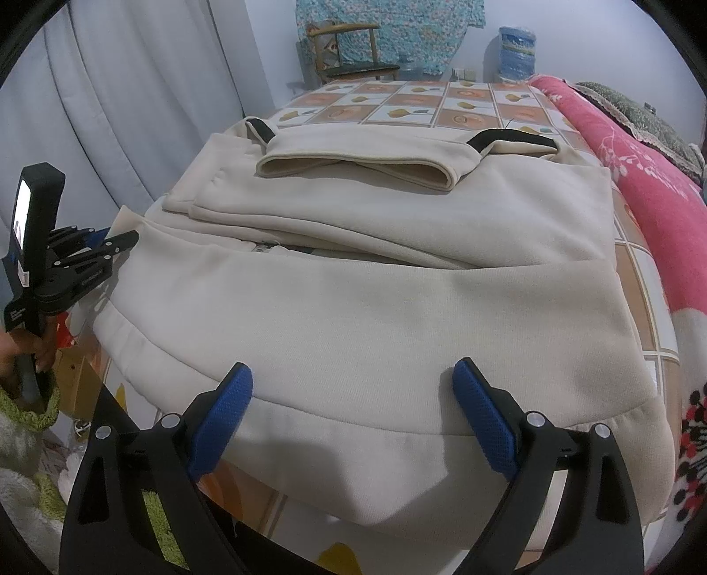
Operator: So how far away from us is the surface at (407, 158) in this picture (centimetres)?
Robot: 18.4 centimetres
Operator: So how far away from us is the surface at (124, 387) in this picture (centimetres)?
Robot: 14.6 centimetres
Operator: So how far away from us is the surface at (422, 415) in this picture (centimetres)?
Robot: 10.0 centimetres
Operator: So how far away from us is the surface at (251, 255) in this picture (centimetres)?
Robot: 17.0 centimetres
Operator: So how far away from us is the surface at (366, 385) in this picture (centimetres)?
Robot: 11.2 centimetres
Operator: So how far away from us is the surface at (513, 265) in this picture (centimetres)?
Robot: 12.5 centimetres
